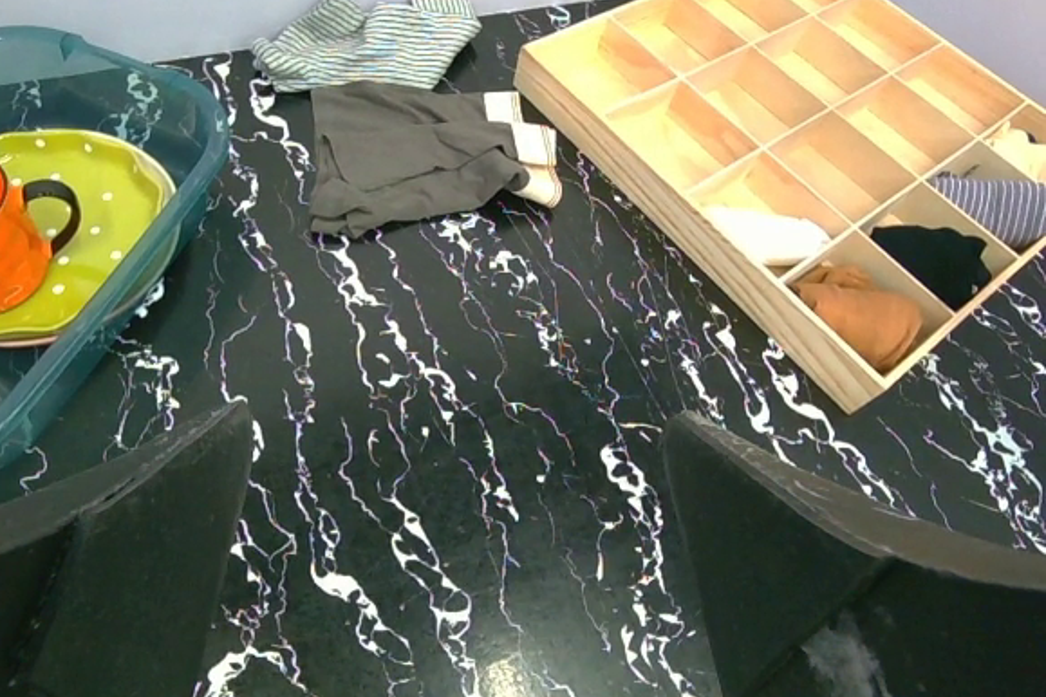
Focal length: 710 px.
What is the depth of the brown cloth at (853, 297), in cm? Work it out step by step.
True size ≈ 9.8 cm
Endpoints: (819, 265), (907, 348)
Size in pixels = √((907 - 819)² + (348 - 265)²) = 121 px
Distance from the camera = focal length · true size / size in pixels = 710 · 9.8 / 121 = 57.5 cm
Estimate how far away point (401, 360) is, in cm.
54.7
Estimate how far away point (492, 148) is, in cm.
63.6
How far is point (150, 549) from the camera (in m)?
0.099
